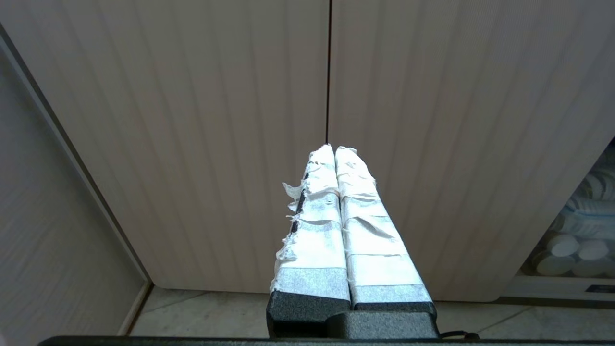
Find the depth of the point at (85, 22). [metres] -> About 0.370 m.
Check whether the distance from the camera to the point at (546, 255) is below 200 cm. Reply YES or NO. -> YES
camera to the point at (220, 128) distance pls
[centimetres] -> 45.6 cm from the camera.
